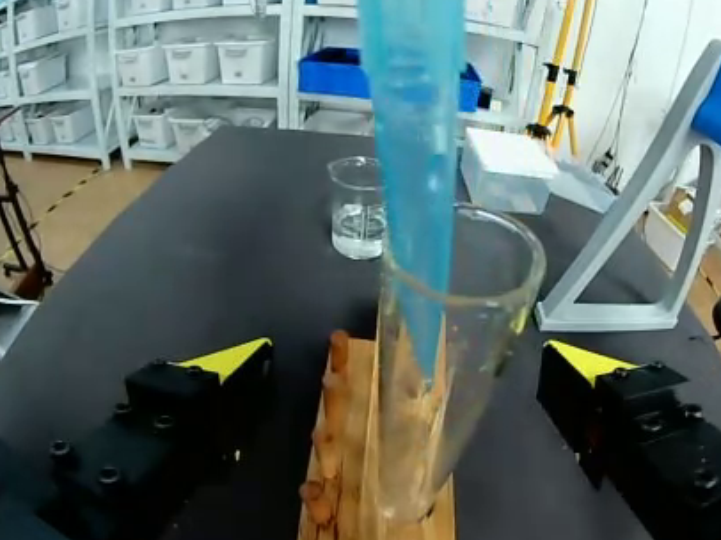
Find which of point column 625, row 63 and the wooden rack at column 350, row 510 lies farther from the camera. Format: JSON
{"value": "point column 625, row 63"}
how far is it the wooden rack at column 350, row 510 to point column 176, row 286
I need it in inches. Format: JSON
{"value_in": 9.7}
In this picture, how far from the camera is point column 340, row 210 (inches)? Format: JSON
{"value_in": 13.5}
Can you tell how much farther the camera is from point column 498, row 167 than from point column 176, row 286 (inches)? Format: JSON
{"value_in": 3.6}
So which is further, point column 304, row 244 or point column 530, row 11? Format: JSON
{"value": "point column 530, row 11"}
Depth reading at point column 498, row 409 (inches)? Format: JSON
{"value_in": 9.6}
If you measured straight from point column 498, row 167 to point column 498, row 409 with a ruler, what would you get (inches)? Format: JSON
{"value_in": 11.4}
